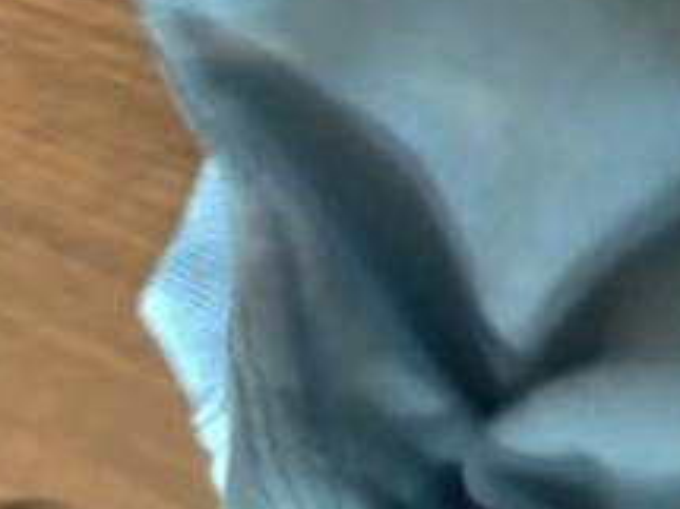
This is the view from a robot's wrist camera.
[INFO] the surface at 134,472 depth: 19.7 centimetres
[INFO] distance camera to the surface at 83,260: 16.0 centimetres
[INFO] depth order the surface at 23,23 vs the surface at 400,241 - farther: the surface at 23,23
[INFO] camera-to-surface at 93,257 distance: 15.9 centimetres
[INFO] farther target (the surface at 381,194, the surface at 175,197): the surface at 175,197
